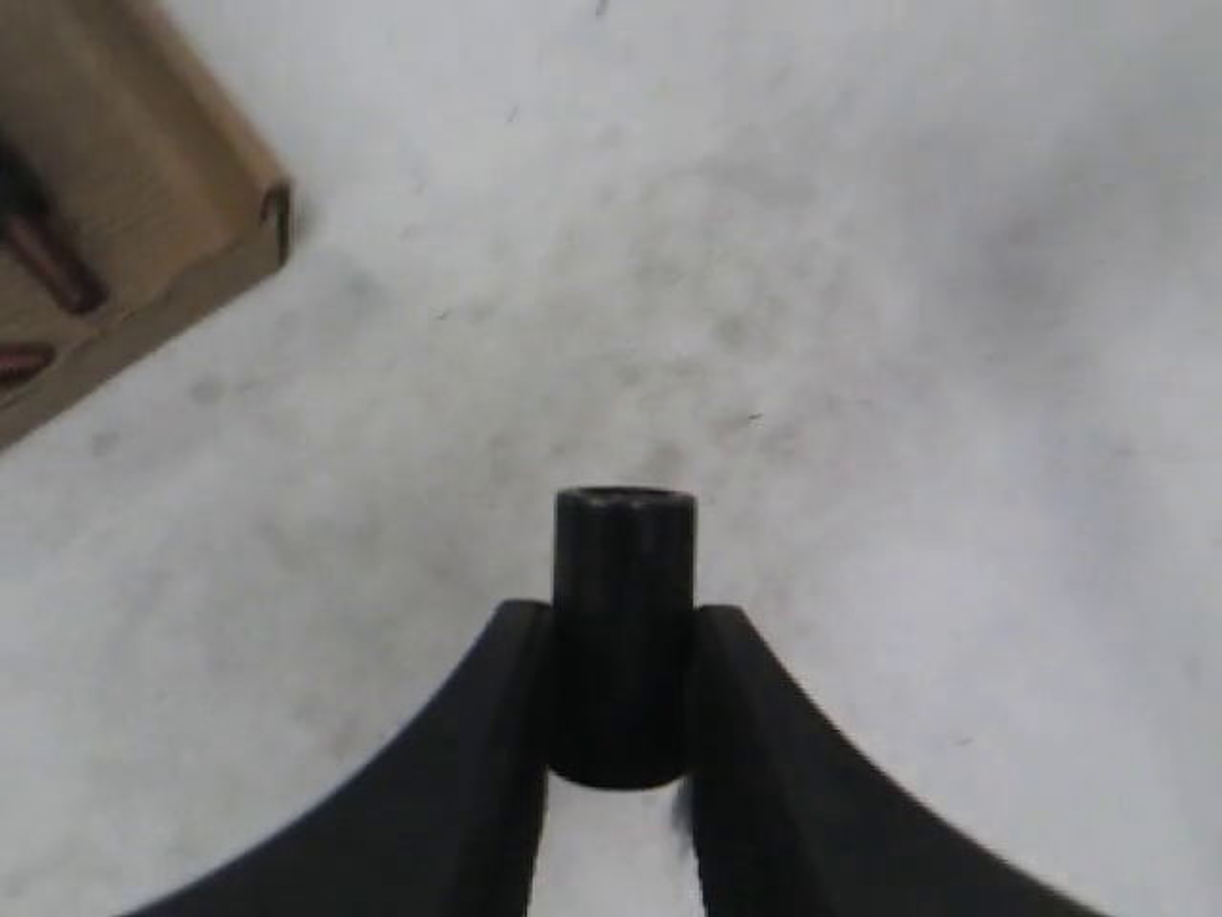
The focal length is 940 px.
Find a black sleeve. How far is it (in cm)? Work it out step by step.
Pixel: (623, 574)
Opposite edges: (615, 790), (628, 488)
Span in pixels = sqrt((628 - 615)^2 + (790 - 488)^2) = 302 px
Physical span: about 3.5 cm
Distance from the camera = focal length * physical span / span in pixels = 940 * 3.5 / 302 = 10.9 cm
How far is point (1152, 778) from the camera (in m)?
0.310
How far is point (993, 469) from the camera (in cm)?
32.1
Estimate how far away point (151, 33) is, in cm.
23.9
